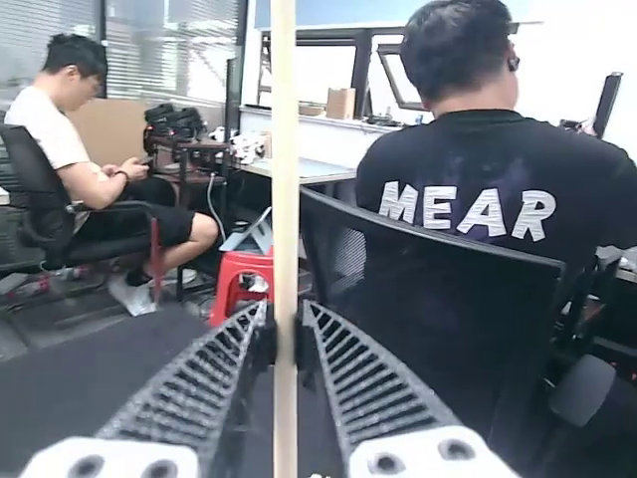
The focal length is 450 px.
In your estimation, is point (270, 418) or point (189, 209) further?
point (189, 209)

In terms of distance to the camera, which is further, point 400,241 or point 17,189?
point 17,189

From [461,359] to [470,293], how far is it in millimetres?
117

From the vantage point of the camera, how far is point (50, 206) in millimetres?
1390

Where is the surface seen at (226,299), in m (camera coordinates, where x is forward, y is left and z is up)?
(1.573, 0.300, -0.231)

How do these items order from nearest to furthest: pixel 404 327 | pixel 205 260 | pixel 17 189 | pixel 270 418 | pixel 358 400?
pixel 358 400
pixel 270 418
pixel 404 327
pixel 17 189
pixel 205 260

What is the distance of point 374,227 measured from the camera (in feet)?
2.083

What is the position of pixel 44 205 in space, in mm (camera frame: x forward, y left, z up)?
(1385, 818, 83)

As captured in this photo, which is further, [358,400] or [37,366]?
[37,366]

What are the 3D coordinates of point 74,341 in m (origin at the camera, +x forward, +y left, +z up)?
(0.587, 0.308, -0.140)

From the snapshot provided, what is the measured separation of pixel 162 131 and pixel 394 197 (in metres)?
1.334

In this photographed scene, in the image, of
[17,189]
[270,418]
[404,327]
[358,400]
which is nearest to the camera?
[358,400]

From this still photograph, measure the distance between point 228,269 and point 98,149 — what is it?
0.728 metres

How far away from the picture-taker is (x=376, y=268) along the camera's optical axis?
67.0cm

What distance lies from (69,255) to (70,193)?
7.86 inches

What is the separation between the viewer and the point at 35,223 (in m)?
1.405

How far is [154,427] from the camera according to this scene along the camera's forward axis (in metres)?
0.083

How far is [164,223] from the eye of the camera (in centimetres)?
156.1

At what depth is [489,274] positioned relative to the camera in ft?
1.885

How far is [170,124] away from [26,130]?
22.53 inches

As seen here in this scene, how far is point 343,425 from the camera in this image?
87mm

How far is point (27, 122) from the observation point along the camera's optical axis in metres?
1.356

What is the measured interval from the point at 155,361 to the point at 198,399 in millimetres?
518
